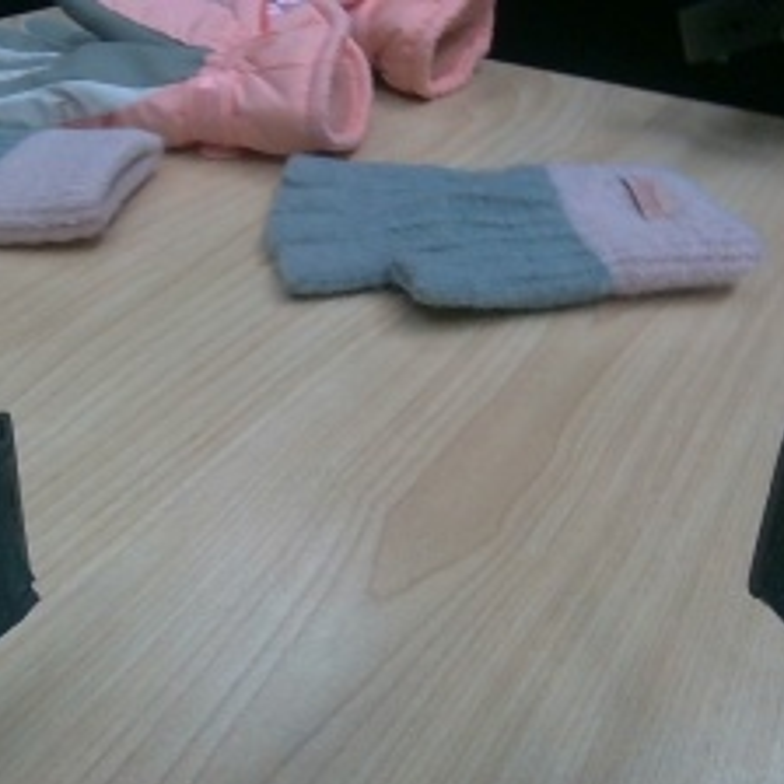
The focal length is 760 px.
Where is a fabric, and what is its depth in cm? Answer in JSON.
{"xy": [526, 236], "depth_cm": 25.4}
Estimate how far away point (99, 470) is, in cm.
18.3
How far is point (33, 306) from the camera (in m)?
0.240
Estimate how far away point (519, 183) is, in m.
0.284
